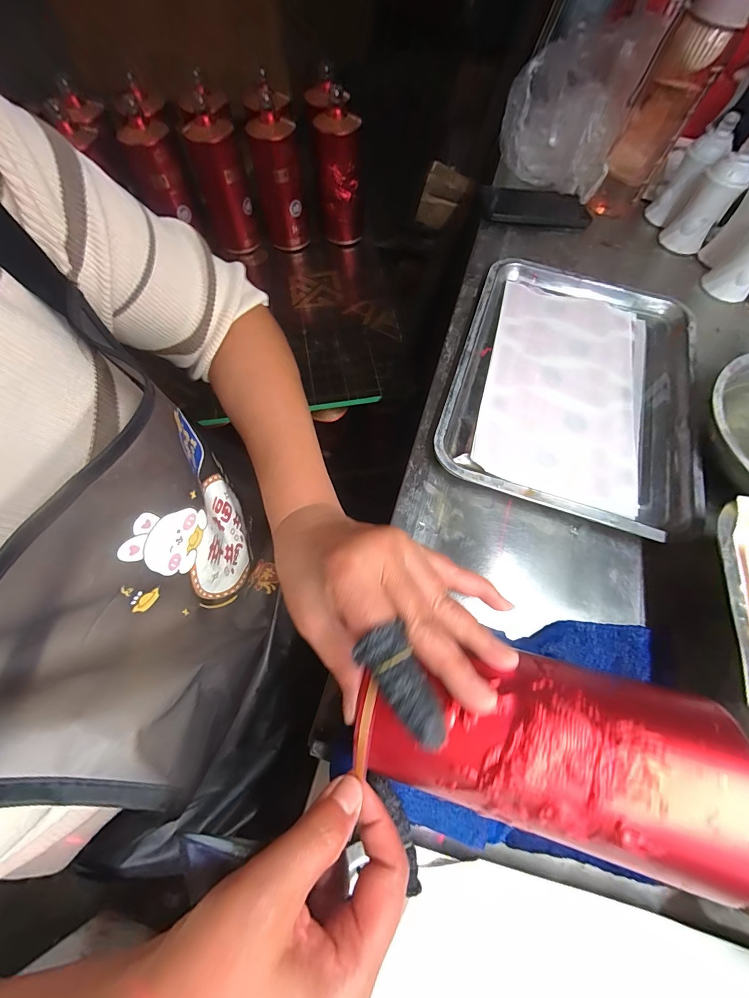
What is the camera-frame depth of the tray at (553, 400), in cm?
40.2
